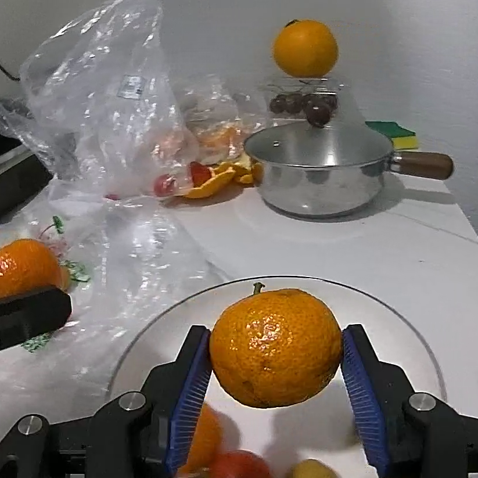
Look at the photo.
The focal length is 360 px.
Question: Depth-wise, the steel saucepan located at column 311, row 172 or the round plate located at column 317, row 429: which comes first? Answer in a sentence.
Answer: The round plate is nearer the lens.

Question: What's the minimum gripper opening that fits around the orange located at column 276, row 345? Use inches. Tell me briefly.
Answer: Something like 1.6 in.

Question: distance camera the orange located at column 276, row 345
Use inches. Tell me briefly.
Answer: Maybe 3.9 in.

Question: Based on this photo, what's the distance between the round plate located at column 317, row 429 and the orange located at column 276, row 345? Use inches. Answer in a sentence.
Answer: I get 4.0 in.

